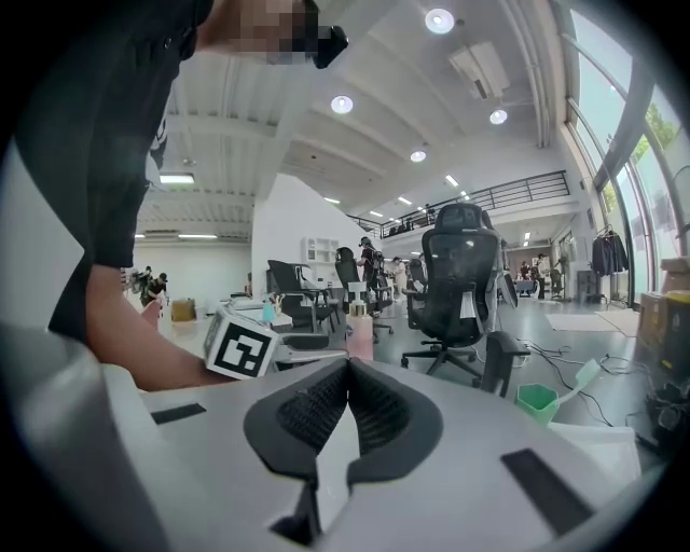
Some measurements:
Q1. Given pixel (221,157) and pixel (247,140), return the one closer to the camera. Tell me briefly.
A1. Of the two, pixel (221,157) and pixel (247,140), the one nearest the camera is pixel (247,140).

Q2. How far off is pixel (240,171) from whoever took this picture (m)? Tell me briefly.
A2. From the lens, pixel (240,171) is about 2.05 m away.

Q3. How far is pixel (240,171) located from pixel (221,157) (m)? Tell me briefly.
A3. In the real scene, pixel (240,171) and pixel (221,157) are separated by 0.39 m, point to point.

